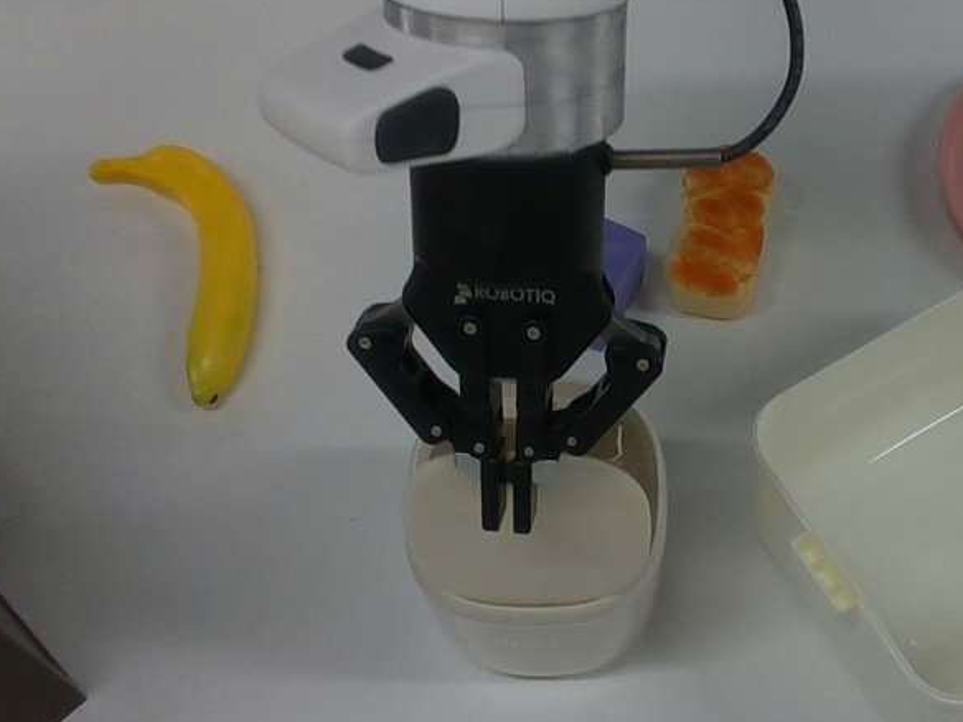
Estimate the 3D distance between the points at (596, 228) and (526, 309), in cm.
4.6
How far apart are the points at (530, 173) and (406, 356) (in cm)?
11.5
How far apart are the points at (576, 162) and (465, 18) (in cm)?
7.1
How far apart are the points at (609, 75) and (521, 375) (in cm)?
12.9
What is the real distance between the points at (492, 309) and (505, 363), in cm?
2.4
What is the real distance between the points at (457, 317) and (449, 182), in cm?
6.8
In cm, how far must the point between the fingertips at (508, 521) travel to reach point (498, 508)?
0.8
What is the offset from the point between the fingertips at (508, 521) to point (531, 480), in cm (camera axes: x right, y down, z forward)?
1.2, -1.9, -1.9
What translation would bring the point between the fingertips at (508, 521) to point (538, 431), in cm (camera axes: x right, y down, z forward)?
1.6, -4.0, -3.7
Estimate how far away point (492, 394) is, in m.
0.604
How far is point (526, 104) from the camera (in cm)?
50.7
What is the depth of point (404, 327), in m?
0.595
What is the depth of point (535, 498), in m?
0.626
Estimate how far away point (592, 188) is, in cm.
55.0
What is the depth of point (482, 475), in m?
0.618
